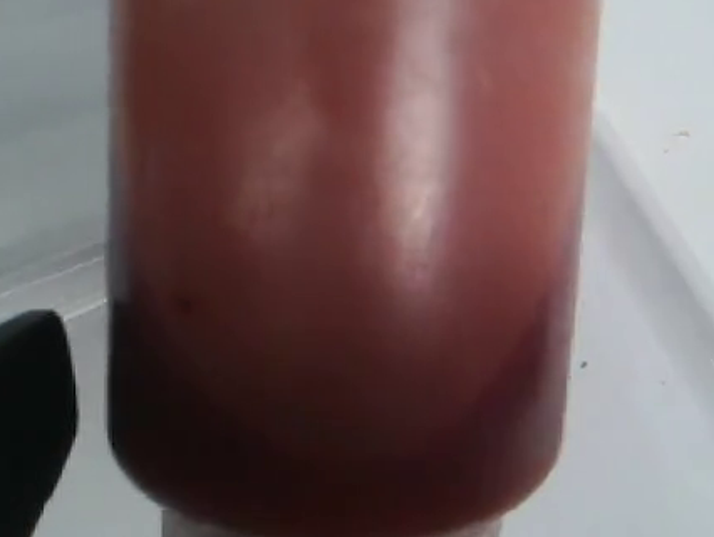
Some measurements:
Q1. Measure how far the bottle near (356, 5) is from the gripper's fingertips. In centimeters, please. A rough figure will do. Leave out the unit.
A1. 6

